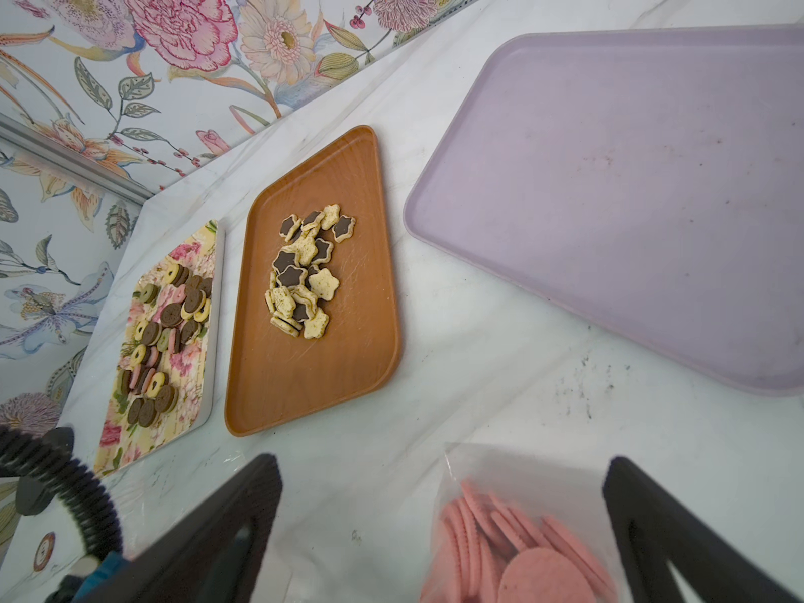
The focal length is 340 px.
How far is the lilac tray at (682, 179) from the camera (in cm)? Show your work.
Real span ~ 22.5 cm
Edges: (606, 328), (740, 28)
Span in the image = sqrt((740 - 606)**2 + (328 - 28)**2) = 329 px
Distance = focal length * real span / span in the image = 340 * 22.5 / 329 = 23.3 cm
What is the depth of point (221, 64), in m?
0.520
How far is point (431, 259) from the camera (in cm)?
31.3
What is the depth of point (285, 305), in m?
0.330
